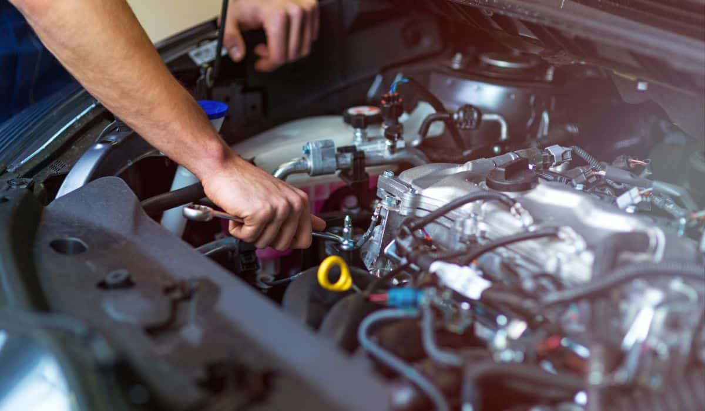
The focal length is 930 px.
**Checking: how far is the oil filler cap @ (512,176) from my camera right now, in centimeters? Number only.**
96.9

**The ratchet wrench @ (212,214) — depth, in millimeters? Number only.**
983

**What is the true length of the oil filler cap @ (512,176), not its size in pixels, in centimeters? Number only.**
5.2

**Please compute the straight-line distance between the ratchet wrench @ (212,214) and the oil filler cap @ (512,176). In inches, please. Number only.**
12.5

